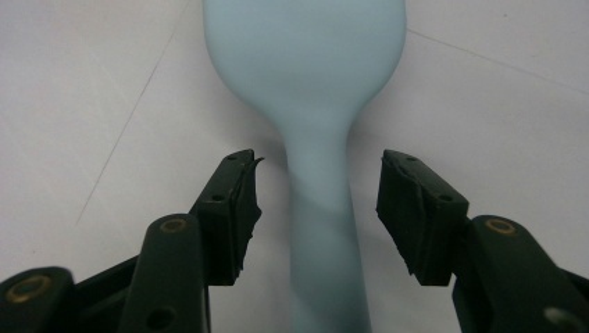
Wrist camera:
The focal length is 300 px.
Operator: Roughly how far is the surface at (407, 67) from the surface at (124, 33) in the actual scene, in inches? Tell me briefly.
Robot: Roughly 5.2 in.
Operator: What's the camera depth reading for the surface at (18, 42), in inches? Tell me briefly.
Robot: Around 5.5 in.
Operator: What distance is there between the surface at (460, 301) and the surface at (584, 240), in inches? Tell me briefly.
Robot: I'd say 3.9 in.
